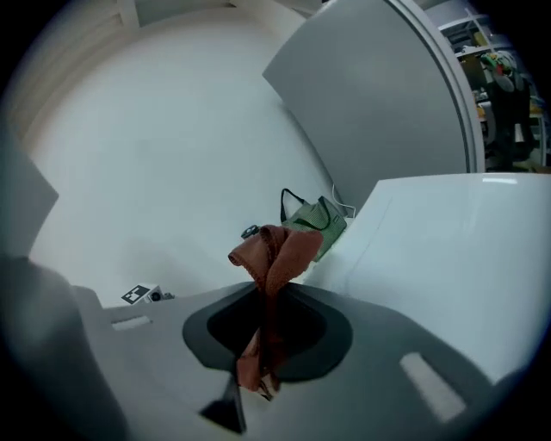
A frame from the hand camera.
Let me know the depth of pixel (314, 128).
roughly 42 centimetres
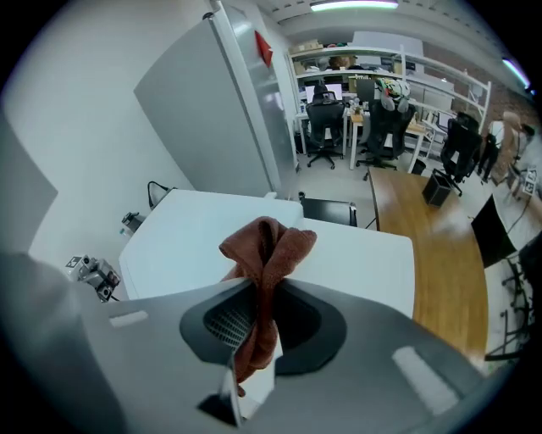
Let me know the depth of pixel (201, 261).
roughly 17 centimetres
